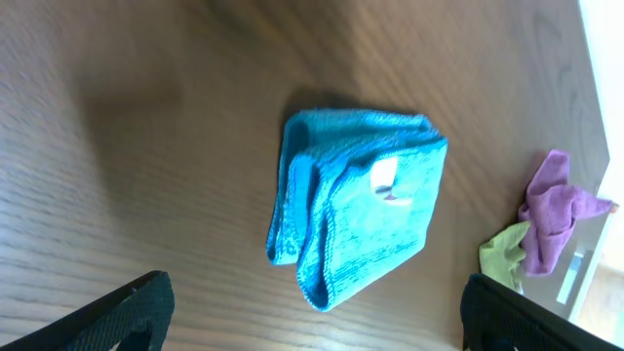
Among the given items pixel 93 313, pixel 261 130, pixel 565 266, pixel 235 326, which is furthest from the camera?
pixel 565 266

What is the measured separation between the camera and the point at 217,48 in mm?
163

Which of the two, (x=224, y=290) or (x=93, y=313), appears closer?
(x=93, y=313)

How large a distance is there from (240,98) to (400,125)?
11.8 centimetres

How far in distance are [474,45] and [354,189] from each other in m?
0.232

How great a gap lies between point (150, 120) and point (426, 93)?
0.738ft

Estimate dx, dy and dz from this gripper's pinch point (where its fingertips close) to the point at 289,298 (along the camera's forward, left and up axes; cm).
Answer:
(14.1, 1.8, -5.8)

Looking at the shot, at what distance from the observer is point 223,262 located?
19.5cm

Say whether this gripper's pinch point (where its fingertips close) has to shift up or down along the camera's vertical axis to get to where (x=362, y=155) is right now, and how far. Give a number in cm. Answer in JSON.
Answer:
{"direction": "up", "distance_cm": 4.6}

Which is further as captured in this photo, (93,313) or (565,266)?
(565,266)

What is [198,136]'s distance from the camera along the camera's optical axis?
6.61 inches

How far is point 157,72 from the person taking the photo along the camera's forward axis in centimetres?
14.9

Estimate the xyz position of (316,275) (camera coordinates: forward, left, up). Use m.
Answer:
(0.196, -0.001, -0.061)

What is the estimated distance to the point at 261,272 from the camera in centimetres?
21.5

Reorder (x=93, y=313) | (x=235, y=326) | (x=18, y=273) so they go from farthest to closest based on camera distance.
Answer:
(x=235, y=326), (x=18, y=273), (x=93, y=313)

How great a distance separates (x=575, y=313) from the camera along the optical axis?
1.027 meters

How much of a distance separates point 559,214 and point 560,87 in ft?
0.648

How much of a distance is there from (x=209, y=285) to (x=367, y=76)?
0.178 meters

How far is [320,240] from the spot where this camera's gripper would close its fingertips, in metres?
0.091

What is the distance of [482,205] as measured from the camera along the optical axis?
16.05 inches

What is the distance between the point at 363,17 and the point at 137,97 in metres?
0.154

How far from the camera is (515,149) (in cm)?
43.1

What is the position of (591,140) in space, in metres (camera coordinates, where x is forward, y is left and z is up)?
(0.672, -0.594, 0.076)

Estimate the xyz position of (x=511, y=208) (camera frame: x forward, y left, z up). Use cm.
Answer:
(47.3, -29.6, -4.8)

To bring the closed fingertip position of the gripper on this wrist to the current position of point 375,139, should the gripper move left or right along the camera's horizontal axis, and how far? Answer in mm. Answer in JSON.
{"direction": "right", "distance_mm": 39}

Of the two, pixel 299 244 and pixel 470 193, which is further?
pixel 470 193

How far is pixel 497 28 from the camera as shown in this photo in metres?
0.330
